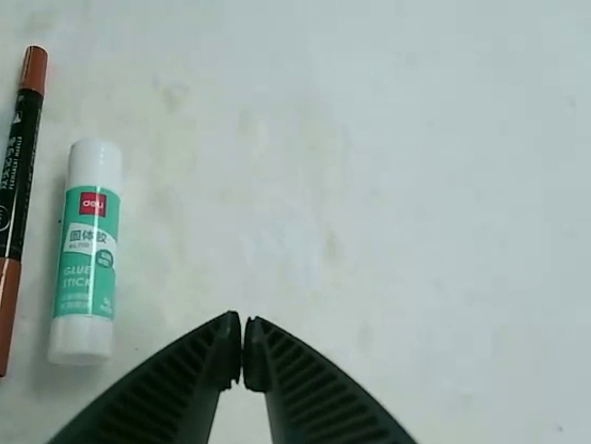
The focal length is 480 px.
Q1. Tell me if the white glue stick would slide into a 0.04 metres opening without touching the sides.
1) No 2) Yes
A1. 2) Yes

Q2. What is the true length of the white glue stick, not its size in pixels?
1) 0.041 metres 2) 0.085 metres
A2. 2) 0.085 metres

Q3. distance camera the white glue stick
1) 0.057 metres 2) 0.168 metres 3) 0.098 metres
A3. 2) 0.168 metres

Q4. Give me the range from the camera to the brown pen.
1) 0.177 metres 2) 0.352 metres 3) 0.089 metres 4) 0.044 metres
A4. 1) 0.177 metres

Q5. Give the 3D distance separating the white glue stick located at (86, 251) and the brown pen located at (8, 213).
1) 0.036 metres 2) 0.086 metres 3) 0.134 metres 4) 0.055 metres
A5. 1) 0.036 metres

